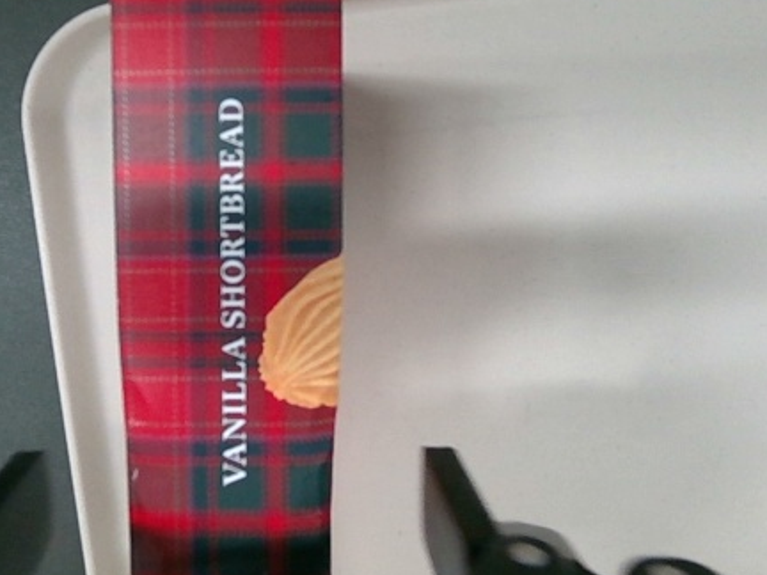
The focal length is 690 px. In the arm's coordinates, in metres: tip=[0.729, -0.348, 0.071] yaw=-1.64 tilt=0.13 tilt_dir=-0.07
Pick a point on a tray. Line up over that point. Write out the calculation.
Tray: at (593, 135)
Going straight down, the gripper lands at: (230, 458)
Offset right in the image ≈ 0.114 m
Offset up in the image ≈ 0.082 m
Image right, in the arm's axes = (cos(yaw), sin(yaw)) = (cos(-1.64), sin(-1.64)) = (-0.069, -0.998)
Image up, in the arm's axes = (-sin(yaw), cos(yaw)) = (0.998, -0.069)
Move = offset right × image right + offset up × image up = 0.114 × (-0.069, -0.998) + 0.082 × (0.998, -0.069) = (0.074, -0.119) m
Target = tip + move = (0.729, -0.348) + (0.074, -0.119) = (0.803, -0.467) m
Distance to move = √(0.074² + (-0.119)²) = 0.140 m
Lined up to begin with (within 0.02 m)? 0.140 ≥ 0.02, so no
